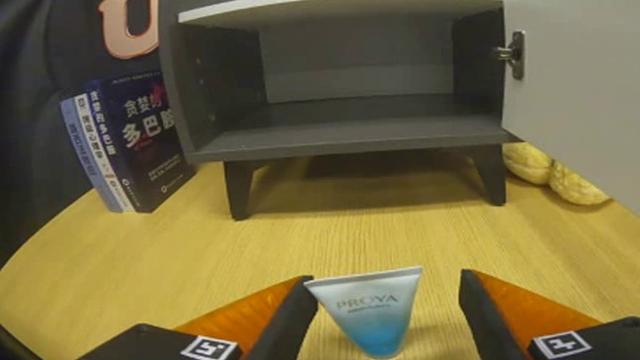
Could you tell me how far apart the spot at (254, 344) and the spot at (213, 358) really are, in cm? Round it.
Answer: Just about 2 cm.
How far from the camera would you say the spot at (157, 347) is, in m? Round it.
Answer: Looks like 0.07 m.
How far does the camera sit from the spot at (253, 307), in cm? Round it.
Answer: The spot at (253, 307) sits about 12 cm away.
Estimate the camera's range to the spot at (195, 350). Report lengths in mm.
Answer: 77 mm, roughly.
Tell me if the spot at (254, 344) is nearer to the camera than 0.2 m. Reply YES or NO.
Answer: YES
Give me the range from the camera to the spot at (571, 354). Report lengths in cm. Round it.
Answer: It's 5 cm away.
